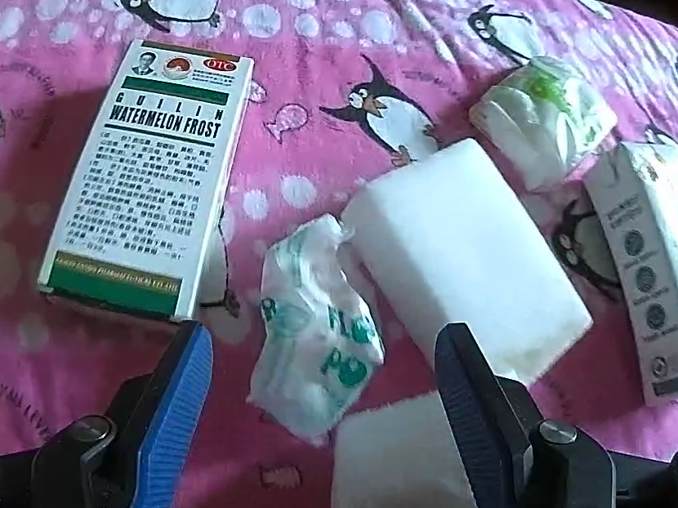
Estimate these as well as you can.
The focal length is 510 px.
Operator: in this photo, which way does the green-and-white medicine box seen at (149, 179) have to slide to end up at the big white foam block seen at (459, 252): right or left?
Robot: right
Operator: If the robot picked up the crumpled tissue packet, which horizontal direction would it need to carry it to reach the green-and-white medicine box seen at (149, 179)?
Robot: left
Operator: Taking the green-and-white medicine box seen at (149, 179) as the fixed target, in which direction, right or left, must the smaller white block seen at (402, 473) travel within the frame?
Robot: left
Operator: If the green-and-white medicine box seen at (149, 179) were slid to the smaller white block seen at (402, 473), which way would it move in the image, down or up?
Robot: down
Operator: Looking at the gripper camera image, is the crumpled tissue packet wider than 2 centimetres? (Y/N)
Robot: Y
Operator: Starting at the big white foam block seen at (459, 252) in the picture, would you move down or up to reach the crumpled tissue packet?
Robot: down
